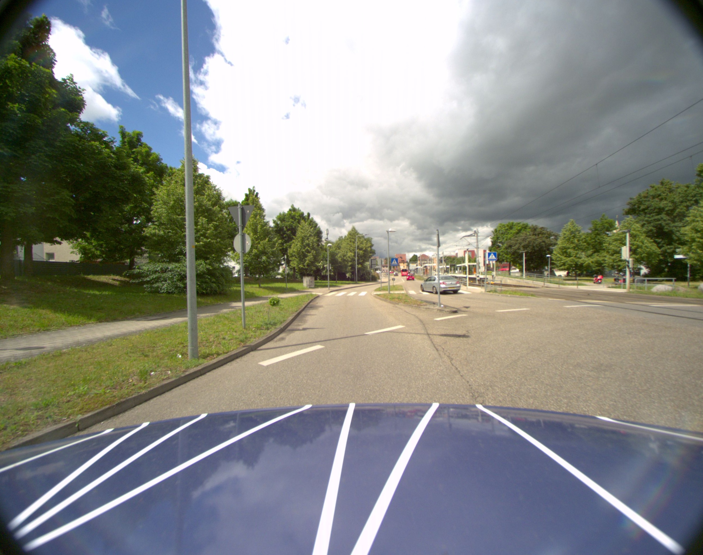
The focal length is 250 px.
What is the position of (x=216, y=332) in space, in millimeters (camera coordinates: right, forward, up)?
(-3902, 7078, -1503)

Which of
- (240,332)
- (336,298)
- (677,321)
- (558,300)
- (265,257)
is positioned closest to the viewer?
(240,332)

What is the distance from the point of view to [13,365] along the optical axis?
182 inches

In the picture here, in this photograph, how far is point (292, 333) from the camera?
308 inches

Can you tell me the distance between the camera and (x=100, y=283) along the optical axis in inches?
664

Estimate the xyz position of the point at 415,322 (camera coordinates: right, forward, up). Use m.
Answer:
(2.26, 8.87, -1.51)

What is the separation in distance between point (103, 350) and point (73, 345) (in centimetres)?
129

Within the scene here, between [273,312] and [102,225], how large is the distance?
831 centimetres

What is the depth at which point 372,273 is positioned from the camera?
51893mm

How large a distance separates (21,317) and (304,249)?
2456 cm

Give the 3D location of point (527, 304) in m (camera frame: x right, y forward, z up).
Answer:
(8.63, 12.17, -1.19)

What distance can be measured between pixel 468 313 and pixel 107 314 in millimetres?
13835

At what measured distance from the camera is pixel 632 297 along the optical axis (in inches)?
567

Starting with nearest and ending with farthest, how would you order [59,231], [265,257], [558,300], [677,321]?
[677,321]
[59,231]
[558,300]
[265,257]

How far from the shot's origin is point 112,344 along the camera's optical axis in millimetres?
5996

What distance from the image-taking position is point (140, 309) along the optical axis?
10.3 metres

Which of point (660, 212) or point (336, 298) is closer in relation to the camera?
point (336, 298)

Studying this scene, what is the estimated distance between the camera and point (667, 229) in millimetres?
27095

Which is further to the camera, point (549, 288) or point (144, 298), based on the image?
point (549, 288)

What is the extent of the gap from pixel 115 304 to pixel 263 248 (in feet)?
39.6

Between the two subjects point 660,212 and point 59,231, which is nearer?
point 59,231

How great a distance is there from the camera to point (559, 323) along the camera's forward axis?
25.4 ft

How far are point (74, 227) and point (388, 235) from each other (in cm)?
1667
